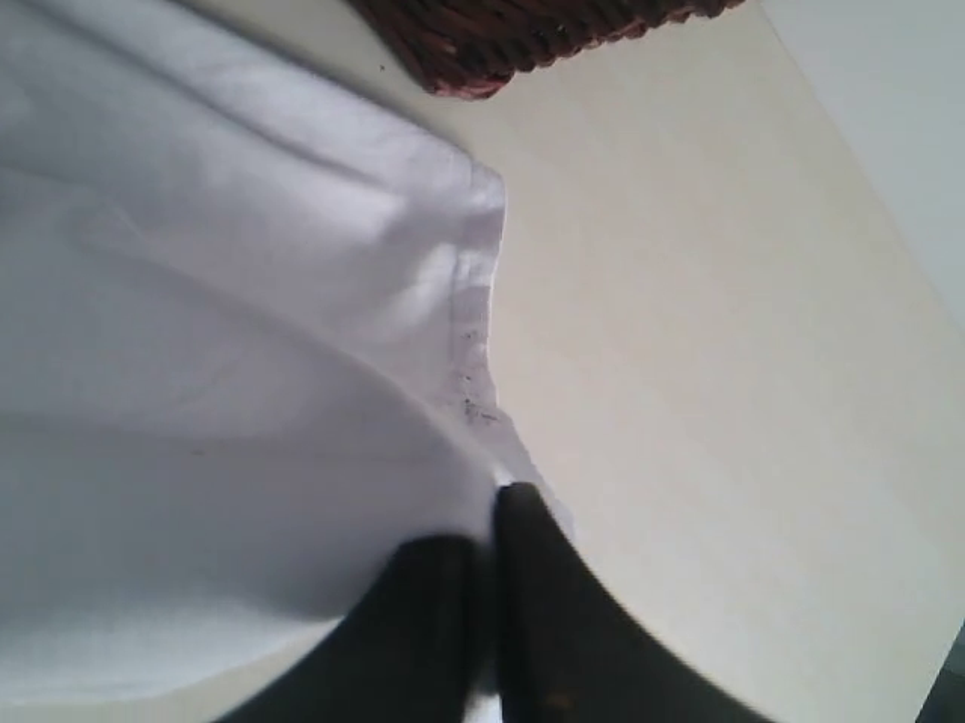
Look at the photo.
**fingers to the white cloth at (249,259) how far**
22.8 centimeters.

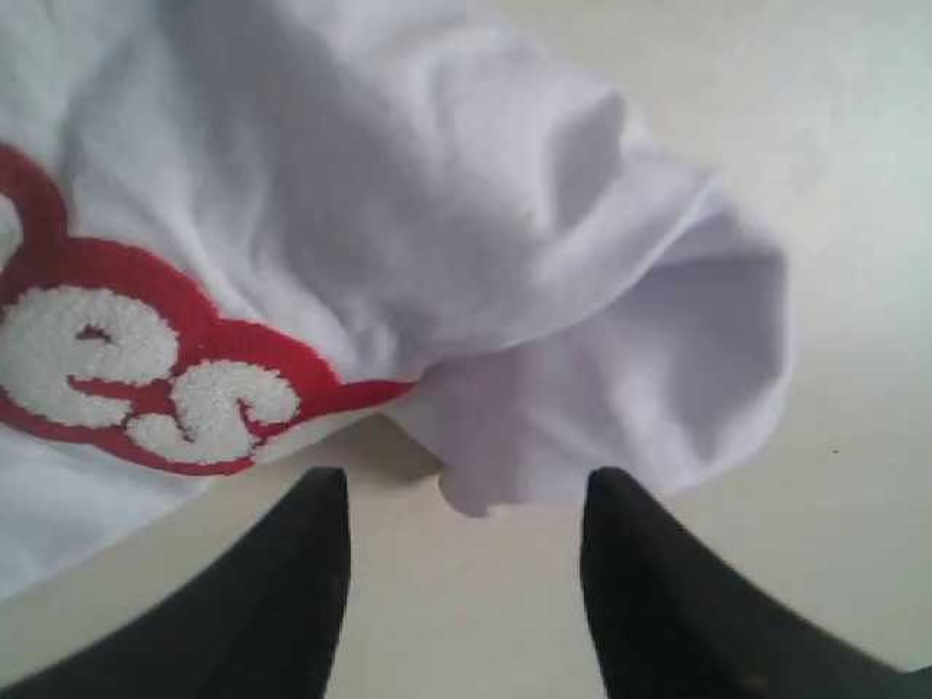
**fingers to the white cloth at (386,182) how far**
8.2 centimeters.

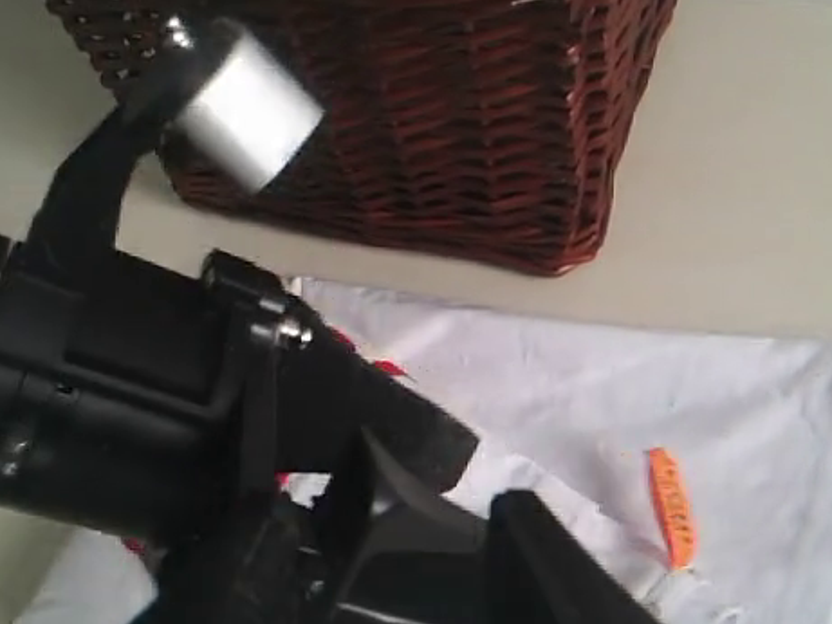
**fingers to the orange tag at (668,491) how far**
32.9 centimeters.

